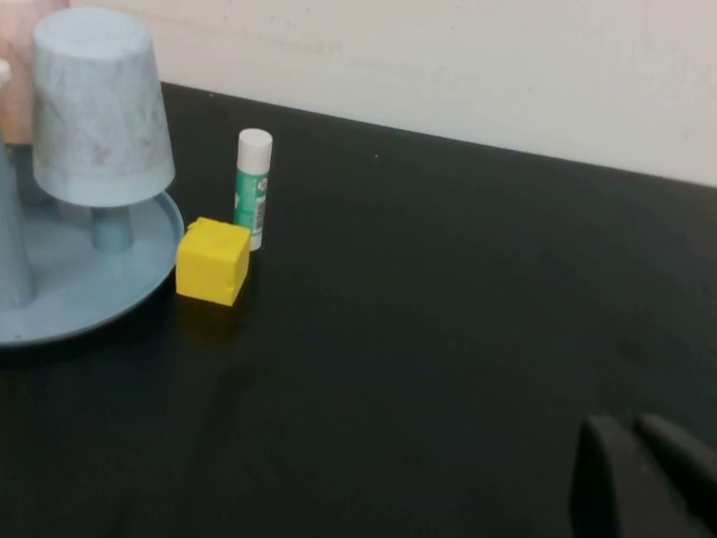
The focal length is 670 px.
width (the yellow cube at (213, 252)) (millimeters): 38
